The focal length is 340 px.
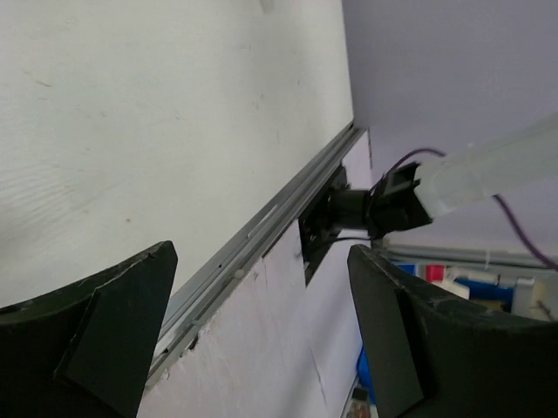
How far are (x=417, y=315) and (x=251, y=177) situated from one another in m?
0.278

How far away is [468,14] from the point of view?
0.566m

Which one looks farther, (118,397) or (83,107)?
(83,107)

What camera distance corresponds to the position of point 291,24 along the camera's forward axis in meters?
0.409

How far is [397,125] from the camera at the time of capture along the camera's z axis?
70.4 centimetres

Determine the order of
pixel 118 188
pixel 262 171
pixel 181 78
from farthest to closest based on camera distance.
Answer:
pixel 262 171 > pixel 181 78 > pixel 118 188

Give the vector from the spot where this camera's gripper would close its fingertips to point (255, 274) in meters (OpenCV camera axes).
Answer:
(-0.012, 0.047, 0.200)

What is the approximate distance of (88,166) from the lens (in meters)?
0.192

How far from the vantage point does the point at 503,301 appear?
2.424 feet

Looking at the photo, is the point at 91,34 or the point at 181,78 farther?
the point at 181,78

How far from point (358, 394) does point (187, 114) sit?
760 millimetres

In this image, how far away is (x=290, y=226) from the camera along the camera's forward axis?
41.9cm

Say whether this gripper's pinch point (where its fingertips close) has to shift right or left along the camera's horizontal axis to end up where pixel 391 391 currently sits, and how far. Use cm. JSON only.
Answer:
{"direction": "right", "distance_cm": 3.8}

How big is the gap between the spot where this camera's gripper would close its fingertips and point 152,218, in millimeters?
116

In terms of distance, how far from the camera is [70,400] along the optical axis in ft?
0.250

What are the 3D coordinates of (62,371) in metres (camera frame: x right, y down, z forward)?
(-0.044, 0.033, 0.071)

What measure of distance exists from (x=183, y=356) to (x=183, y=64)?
0.730ft

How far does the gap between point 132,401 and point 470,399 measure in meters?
0.095

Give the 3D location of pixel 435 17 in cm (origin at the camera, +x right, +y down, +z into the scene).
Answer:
(28.2, -33.7, 58.6)

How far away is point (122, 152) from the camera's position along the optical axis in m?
0.211

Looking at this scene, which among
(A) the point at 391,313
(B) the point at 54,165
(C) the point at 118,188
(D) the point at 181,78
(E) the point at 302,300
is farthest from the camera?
(E) the point at 302,300

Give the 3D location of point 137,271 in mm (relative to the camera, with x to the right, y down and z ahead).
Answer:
(-44, 19, 110)

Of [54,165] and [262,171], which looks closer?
[54,165]

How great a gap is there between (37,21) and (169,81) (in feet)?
0.287

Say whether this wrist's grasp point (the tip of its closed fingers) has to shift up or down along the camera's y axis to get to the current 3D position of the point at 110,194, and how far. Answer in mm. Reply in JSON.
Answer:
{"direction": "up", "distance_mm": 27}

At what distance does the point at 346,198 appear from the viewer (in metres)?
0.497

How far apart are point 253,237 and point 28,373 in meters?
0.293
